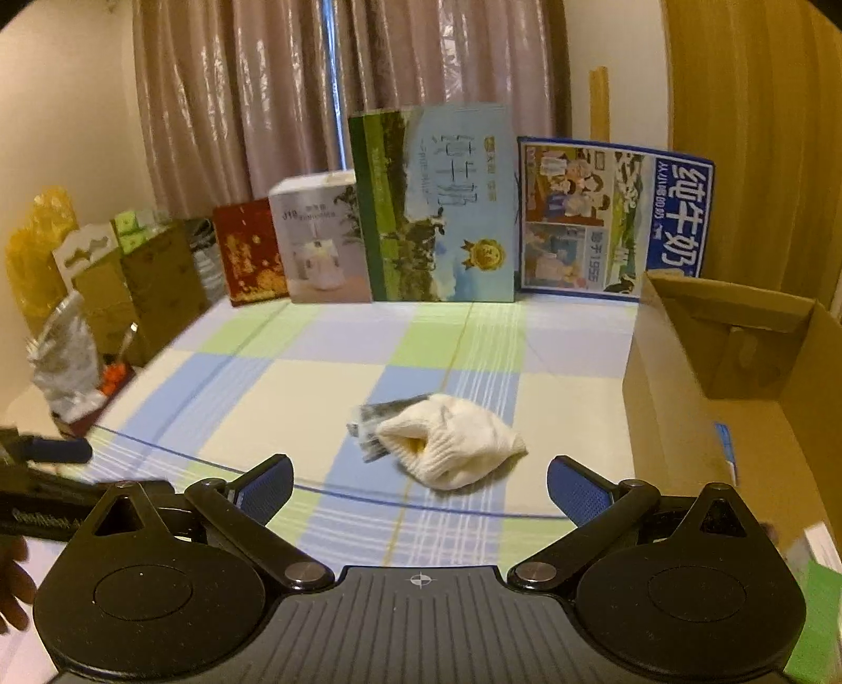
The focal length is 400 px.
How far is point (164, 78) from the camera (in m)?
1.147
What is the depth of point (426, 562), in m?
0.248
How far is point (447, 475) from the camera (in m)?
0.282
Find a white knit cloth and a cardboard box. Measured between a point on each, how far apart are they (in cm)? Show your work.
White knit cloth: at (448, 442), depth ≈ 27.2 cm
Cardboard box: at (750, 359), depth ≈ 29.4 cm
Gap across the image ≈ 31.8 cm
Depth gap = 29.4 - 27.2 = 2.2 cm
Distance = sqrt(gap across the image^2 + depth gap^2) = sqrt(31.8^2 + 2.2^2) = 31.9 cm
